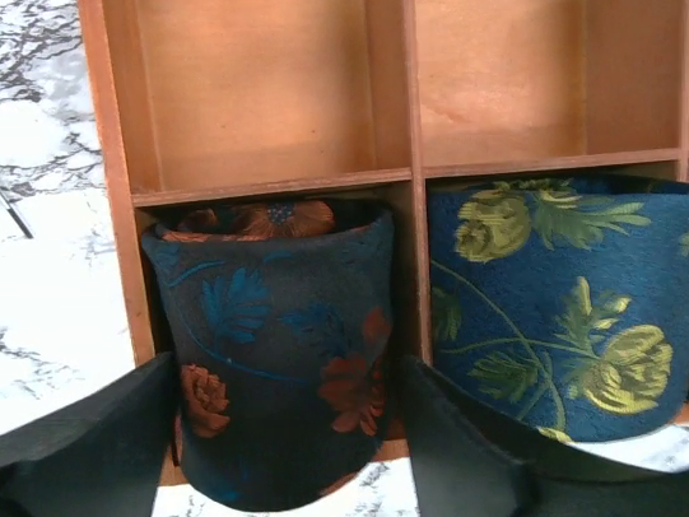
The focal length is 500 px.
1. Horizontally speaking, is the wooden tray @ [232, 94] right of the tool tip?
no
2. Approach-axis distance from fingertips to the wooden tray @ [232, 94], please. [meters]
0.091 meters
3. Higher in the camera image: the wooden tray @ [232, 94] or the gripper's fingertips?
the wooden tray @ [232, 94]
